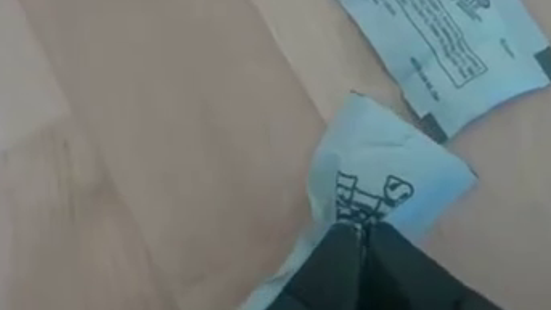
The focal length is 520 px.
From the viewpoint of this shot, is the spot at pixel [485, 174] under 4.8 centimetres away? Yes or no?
no

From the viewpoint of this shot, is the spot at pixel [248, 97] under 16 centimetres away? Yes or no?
yes

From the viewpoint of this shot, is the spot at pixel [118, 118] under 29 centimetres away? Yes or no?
yes

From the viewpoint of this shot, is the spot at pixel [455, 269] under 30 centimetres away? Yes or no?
yes

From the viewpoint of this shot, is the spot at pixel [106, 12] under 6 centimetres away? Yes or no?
no

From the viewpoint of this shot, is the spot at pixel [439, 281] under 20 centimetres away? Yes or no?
yes

